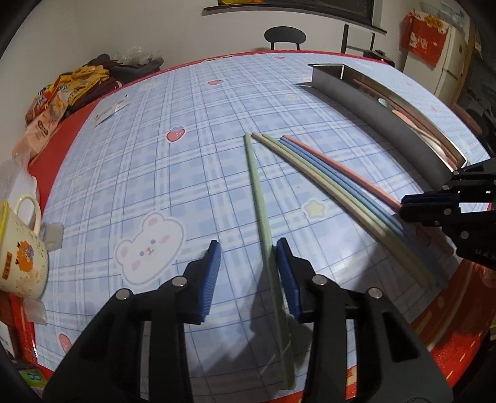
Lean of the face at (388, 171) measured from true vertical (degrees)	90°
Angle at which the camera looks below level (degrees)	57°
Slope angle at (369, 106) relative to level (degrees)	81°
